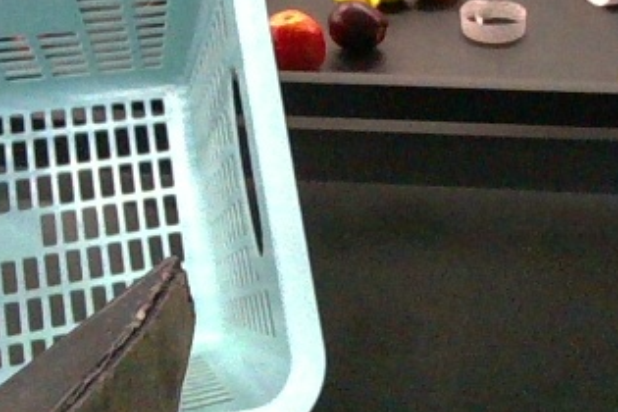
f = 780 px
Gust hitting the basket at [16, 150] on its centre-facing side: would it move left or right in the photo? left
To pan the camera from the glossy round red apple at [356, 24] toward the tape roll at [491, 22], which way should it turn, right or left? right
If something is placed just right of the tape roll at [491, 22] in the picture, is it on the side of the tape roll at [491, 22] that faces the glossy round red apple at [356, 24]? no
